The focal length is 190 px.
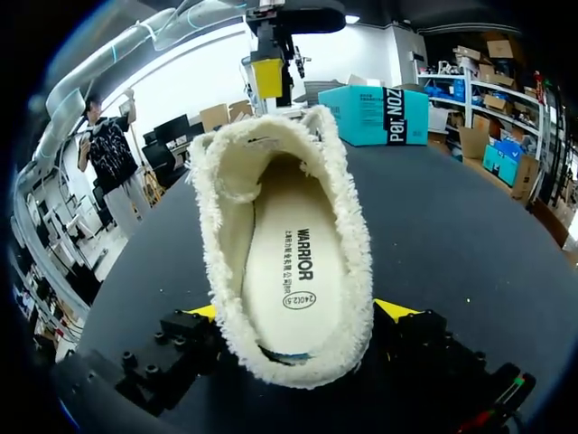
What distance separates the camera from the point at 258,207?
15.1 centimetres

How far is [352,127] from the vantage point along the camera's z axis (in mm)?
368

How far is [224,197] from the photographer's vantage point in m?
0.10

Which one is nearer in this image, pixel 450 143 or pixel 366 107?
pixel 366 107

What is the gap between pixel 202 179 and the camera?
91 millimetres

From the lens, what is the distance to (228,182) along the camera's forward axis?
0.10m

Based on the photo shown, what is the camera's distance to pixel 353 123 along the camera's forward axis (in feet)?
1.18

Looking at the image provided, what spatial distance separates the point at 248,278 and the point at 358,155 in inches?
12.89

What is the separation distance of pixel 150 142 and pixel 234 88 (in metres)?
1.53

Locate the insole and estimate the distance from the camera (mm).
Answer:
[289,257], 114 mm

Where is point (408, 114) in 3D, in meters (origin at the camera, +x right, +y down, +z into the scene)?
(0.257, -0.278, 0.339)

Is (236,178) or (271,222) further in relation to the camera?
(271,222)

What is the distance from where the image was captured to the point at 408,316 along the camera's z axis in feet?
0.23

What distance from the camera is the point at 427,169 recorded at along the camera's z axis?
0.883 ft

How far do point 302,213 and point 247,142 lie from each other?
6.8cm

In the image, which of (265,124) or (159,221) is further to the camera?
(159,221)

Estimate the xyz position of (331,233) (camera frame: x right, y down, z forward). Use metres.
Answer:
(0.020, 0.002, 0.124)

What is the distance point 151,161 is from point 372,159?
8.494ft
